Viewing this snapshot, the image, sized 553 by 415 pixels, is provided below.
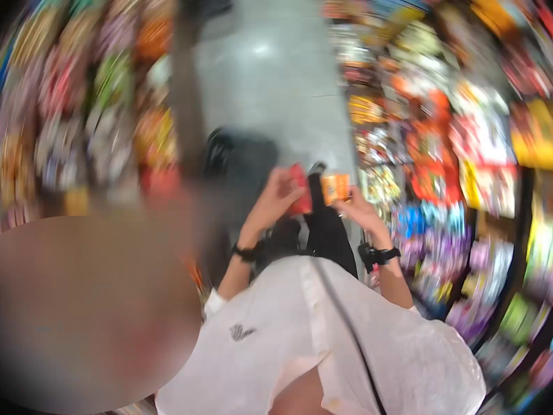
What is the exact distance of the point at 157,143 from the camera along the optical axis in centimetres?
82.2

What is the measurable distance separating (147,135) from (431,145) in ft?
3.87

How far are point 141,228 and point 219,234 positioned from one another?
51.6 centimetres

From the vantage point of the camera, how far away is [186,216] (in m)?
0.93

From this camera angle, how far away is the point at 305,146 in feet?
4.55

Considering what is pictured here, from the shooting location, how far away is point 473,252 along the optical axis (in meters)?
0.61

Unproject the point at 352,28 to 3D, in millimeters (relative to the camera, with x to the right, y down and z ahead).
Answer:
(504, -1196, 985)

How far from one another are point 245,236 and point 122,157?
62.6cm

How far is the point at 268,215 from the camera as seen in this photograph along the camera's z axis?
1.524ft

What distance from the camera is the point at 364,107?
124.0cm

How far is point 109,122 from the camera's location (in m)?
0.59

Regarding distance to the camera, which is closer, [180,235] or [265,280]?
[265,280]

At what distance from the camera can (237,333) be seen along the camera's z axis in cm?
27.4

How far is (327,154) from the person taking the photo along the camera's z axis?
143.7cm

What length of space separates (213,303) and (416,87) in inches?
41.11

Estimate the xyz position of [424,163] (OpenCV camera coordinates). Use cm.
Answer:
(68.2, -19.4, 79.9)

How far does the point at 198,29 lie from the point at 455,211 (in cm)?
300.8

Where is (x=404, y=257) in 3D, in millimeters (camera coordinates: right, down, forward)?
(743, 301, 1059)

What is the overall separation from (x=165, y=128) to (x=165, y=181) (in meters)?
0.25
